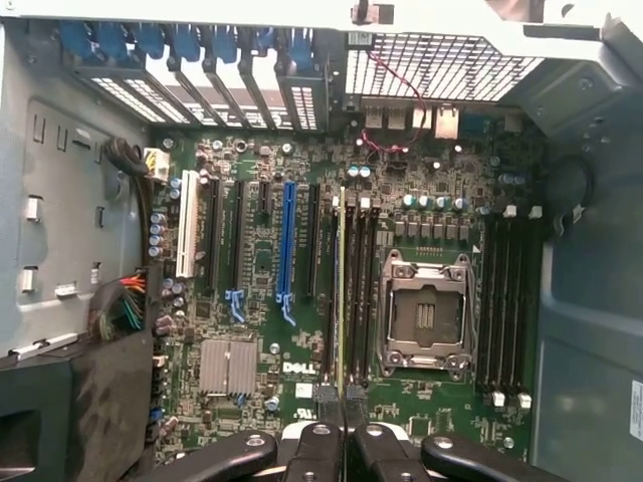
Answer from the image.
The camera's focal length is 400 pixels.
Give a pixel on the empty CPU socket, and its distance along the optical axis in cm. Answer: <423, 314>, 32.1 centimetres
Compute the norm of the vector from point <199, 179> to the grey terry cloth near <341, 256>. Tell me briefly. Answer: I can't see the grey terry cloth here.
